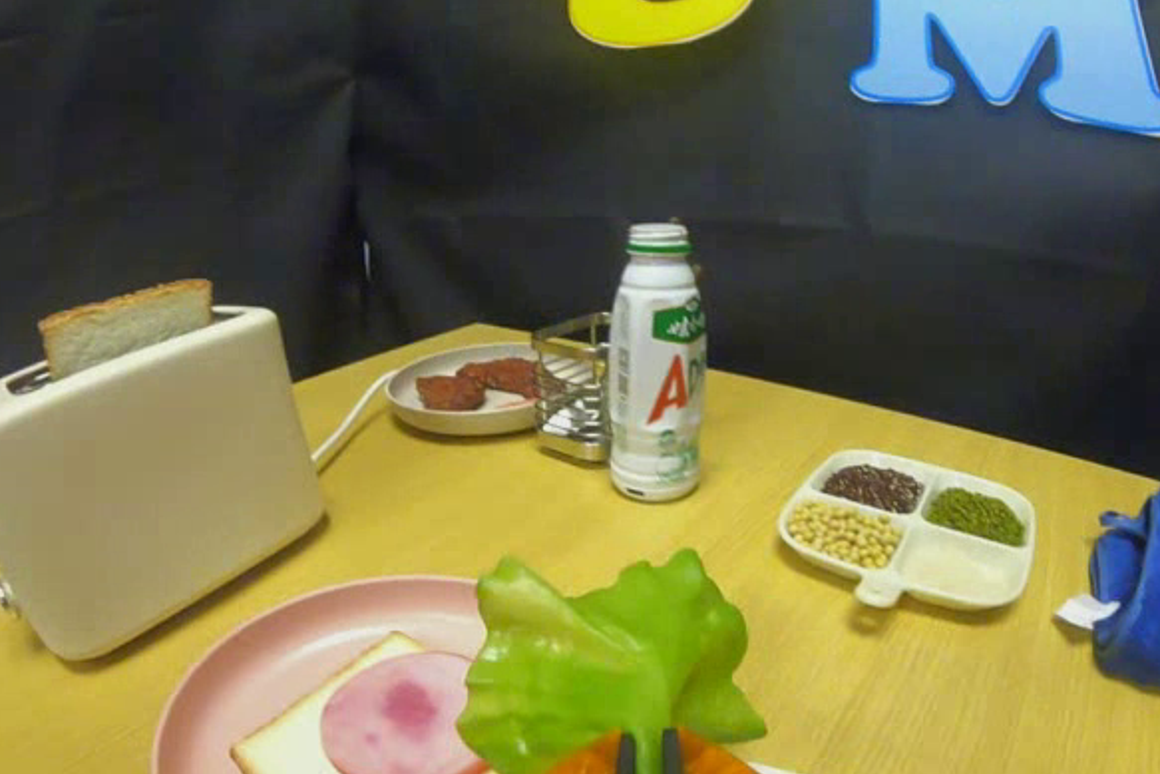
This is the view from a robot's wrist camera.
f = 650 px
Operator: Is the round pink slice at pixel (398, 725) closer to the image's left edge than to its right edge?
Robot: yes
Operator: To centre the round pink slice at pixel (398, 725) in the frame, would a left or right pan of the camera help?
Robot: left
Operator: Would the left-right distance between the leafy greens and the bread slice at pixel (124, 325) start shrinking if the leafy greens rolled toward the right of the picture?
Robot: no
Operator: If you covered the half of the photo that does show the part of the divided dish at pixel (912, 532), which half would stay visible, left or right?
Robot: left
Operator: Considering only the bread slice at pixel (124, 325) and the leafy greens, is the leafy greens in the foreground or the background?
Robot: the foreground
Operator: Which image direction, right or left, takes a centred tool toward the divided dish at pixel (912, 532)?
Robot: right
